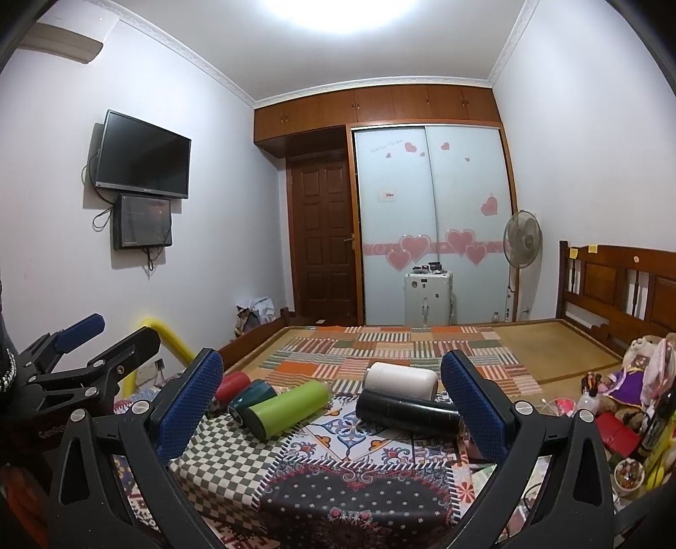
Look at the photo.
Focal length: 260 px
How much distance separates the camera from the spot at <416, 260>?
7.3 feet
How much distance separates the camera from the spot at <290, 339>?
4.7 feet
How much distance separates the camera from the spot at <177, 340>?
4.6 feet
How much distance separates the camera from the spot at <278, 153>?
9.3 feet
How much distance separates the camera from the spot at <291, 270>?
10.4 feet
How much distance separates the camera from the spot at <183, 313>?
5.0 feet
